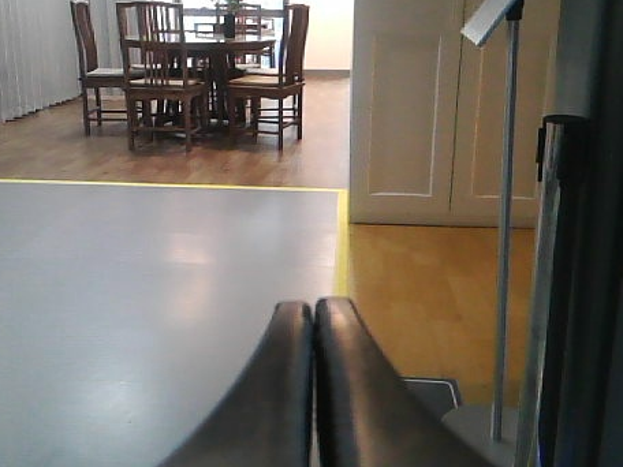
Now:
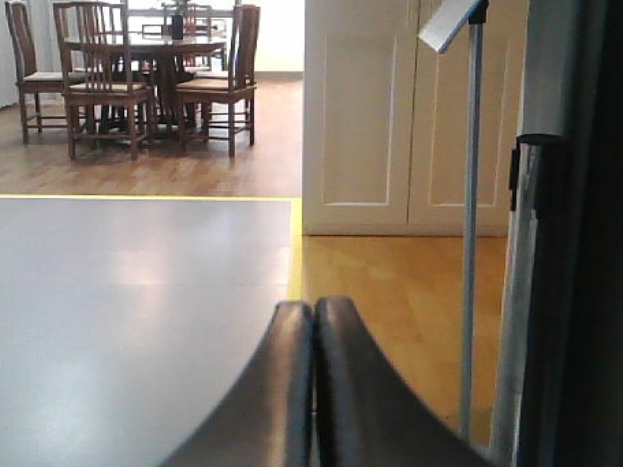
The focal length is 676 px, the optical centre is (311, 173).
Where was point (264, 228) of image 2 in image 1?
[311, 216]
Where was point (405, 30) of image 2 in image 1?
[450, 29]
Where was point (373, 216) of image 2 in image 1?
[416, 206]
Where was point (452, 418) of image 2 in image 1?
[487, 387]
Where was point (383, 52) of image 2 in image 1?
[428, 49]
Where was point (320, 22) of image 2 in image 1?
[368, 20]
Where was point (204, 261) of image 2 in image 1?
[256, 244]
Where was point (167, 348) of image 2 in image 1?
[224, 319]
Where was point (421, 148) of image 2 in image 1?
[464, 141]
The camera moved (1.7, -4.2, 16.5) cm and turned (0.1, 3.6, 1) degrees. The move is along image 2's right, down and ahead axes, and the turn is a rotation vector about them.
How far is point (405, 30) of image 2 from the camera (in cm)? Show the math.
Match in image 1: (450, 29)
Lens distortion: small
Without the rotation = (450, 29) rotated by (-0.1, -3.6, -1) degrees = (404, 30)
Parallax in x = 404 - 405 = -1 px, too small to triangulate
Depth: about 290.8 cm
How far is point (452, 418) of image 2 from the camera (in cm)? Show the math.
Match in image 1: (487, 387)
Lens distortion: small
Without the rotation = (487, 387) rotated by (-0.1, -3.6, -1) degrees = (446, 383)
Parallax in y = 383 - 418 = -35 px
Pixels from centre = 383 - 173 = 210 px
Depth = (focal length * move down - pixels from centre * move ahead) / parallax = (676 * (-4.2) - 210 * 16.5) / (-35) = (-2839.2 - 3465) / (-35) = -6304.2 / (-35) = 180.1 cm
